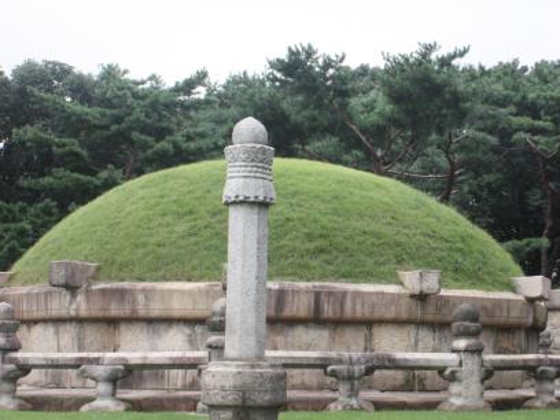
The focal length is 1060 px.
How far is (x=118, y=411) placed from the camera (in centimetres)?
1301

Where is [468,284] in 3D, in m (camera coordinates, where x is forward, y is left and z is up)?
(15.82, -2.82, -1.12)

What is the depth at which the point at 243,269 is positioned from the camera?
7.90 meters

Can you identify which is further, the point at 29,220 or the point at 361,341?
the point at 29,220

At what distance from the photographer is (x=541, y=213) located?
1427 inches

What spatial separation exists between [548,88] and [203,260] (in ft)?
72.2

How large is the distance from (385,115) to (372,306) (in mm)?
17610

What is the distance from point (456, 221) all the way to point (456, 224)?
239 millimetres

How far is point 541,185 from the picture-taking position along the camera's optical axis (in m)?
34.7

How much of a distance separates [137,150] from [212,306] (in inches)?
798

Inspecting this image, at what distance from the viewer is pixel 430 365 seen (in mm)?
13311

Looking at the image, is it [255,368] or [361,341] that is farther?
[361,341]

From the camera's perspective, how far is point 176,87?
35749mm

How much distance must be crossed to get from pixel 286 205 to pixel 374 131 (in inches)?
622

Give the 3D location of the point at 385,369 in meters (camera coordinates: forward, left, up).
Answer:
(13.57, -1.34, -2.04)

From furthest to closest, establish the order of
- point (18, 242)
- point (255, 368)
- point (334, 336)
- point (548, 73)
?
point (548, 73), point (18, 242), point (334, 336), point (255, 368)

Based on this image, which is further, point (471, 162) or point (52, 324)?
point (471, 162)

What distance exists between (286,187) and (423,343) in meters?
3.83

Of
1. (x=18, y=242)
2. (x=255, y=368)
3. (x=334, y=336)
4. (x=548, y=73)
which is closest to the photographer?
(x=255, y=368)

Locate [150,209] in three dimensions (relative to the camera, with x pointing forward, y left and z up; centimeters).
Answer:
(1701, 205, 1)

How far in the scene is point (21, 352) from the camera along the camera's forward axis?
16101mm

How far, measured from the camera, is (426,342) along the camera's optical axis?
14.9m

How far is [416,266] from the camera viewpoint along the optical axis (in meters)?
15.6
